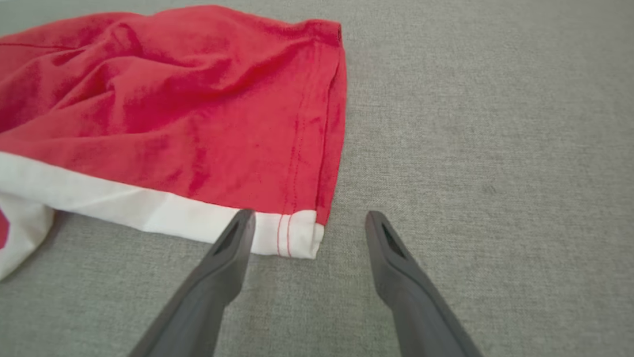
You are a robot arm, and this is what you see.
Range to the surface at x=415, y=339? 67 mm
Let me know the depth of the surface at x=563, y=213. 134 mm
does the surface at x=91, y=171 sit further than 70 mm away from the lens Yep
